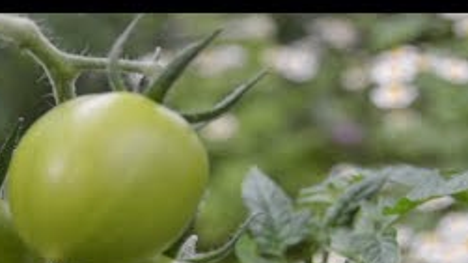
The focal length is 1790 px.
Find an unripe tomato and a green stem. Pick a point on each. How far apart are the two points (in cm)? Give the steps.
Unripe tomato: at (105, 181), depth ≈ 53.4 cm
Green stem: at (40, 49), depth ≈ 56.5 cm
Offset across the image ≈ 4.8 cm
Depth offset = 56.5 - 53.4 = 3.1 cm
Straight-line distance = sqrt(offset across the image^2 + depth offset^2) = sqrt(4.8^2 + 3.1^2) = 5.7 cm
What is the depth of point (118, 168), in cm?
53.3
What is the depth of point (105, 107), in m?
0.535
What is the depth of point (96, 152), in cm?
53.1
